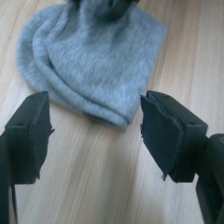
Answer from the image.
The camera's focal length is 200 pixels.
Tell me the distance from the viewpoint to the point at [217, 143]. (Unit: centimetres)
Somewhere near 7.2 centimetres.
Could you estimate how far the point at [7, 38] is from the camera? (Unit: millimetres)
It's about 164 millimetres away.
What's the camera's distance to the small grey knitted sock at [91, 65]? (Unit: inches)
I'd estimate 5.5 inches.
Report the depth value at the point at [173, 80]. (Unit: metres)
The depth is 0.155 metres.
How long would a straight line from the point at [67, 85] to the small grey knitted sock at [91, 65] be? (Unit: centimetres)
2.2 centimetres or so.
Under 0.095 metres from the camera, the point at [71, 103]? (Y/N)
N.
